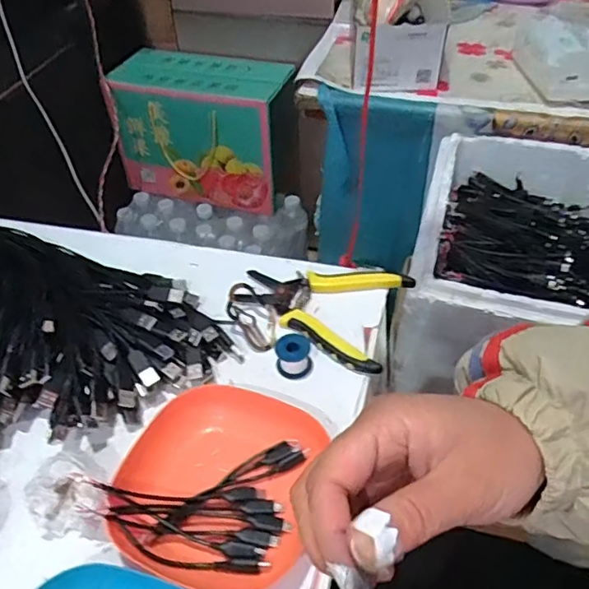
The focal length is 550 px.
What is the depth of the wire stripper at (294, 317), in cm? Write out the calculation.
Edge pixels: (226, 311), (415, 281)
Physical span: about 17.9 cm
Span in pixels = sqrt((415 - 226)^2 + (311 - 281)^2) = 191 px
Depth = focal length * physical span / span in pixels = 550 * 17.9 / 191 = 51.5 cm
